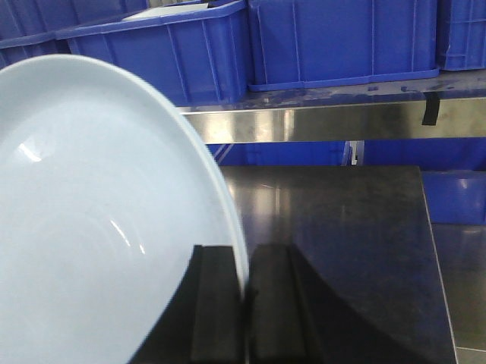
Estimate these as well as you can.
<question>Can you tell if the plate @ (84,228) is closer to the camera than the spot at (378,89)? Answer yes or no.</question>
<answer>Yes.</answer>
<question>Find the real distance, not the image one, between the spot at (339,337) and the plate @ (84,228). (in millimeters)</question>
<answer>125 millimeters.</answer>
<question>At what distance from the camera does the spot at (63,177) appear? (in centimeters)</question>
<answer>16.8 centimeters.</answer>
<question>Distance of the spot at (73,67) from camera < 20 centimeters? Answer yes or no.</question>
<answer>Yes.</answer>
